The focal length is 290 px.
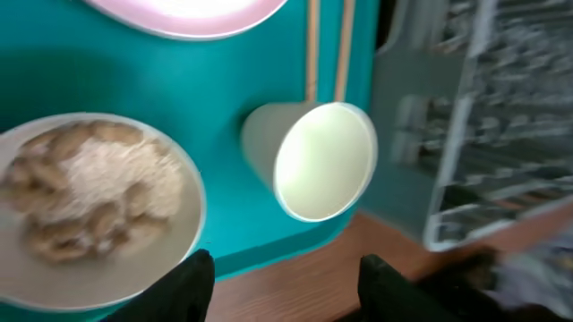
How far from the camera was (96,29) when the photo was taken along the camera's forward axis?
17.6 centimetres

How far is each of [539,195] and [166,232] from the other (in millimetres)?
441

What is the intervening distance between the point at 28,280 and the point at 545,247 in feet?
3.089

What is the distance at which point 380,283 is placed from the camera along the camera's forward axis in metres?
0.075

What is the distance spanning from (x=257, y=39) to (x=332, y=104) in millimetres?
96

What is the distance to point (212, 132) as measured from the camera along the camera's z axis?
0.751ft

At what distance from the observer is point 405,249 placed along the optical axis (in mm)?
411

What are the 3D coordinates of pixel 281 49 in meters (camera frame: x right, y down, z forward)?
(-0.005, -0.091, 0.235)

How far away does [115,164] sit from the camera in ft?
0.622

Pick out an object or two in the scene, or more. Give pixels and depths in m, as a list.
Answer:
- whitish bowl [194, 201]: 0.200 m
- chopsticks [312, 45]: 0.243 m
- teal tray [224, 80]: 0.221 m

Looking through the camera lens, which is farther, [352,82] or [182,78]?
[352,82]

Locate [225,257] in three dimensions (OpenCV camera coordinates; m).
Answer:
(-0.057, 0.088, 0.267)

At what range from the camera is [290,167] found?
0.817 ft

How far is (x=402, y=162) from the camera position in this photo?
10.12 inches

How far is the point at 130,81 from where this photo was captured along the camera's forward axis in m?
0.192

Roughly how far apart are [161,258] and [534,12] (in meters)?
0.485

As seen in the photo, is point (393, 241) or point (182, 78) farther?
point (393, 241)

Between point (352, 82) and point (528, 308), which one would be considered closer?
point (352, 82)
